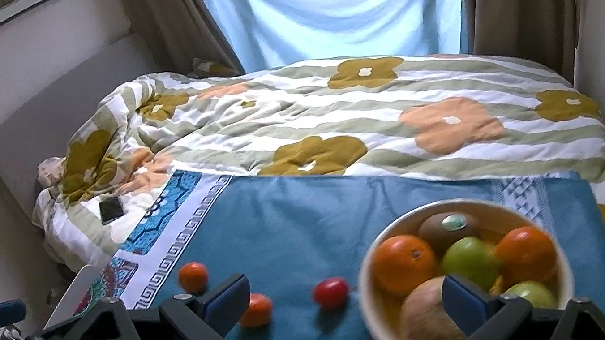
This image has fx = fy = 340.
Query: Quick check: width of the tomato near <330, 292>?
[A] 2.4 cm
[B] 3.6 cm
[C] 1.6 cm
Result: B
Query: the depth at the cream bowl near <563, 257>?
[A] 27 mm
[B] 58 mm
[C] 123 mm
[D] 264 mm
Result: D
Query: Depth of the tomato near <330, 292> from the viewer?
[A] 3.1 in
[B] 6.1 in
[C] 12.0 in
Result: C
